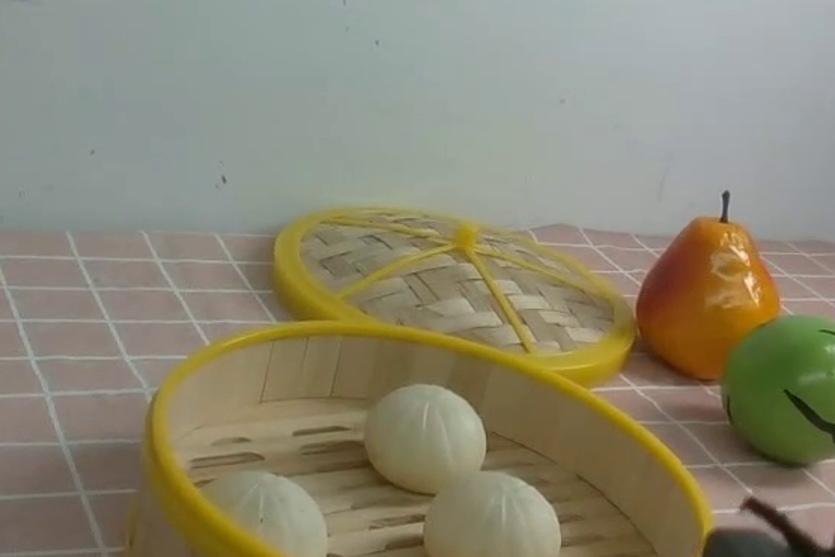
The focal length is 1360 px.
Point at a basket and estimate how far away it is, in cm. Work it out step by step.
Location: (400, 267)
Edge pixels: (275, 243), (634, 327)
Apparent span = √((634 - 275)² + (327 - 243)²) = 369 px
Real span ≈ 22.3 cm
Depth = focal length × real span / apparent span = 1360 × 22.3 / 369 = 82.2 cm
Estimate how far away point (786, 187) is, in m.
1.092
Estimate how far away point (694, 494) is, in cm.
54.3
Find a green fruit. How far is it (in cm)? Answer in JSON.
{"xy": [802, 380], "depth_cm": 68.6}
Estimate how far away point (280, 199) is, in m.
0.911
